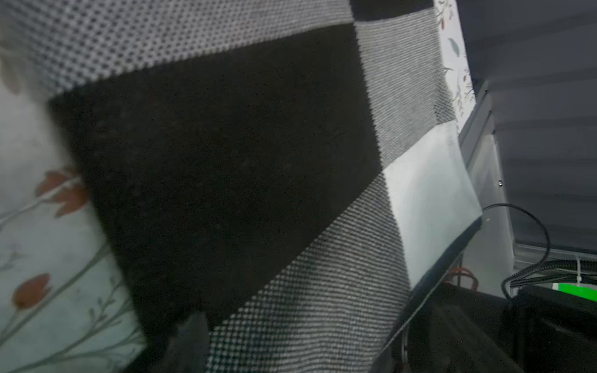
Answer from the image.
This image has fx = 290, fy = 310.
measured distance the point at <205, 131> to the point at <278, 186> (centimeters): 3.3
distance from the point at <262, 19> to the point at <485, 371> (centimeters): 11.3
the point at <555, 112> camera range (centimeters): 32.5
the point at <450, 222> distance from the point at <488, 53> (centimeters): 24.6
the point at <278, 186> vs the point at <485, 371> nearer: point at <485, 371>
depth at the point at <488, 53> (centimeters): 32.7
estimated depth of the point at <205, 131> (centimeters): 9.1
the point at <450, 222> or the point at <262, 19> nearer camera: point at <262, 19>
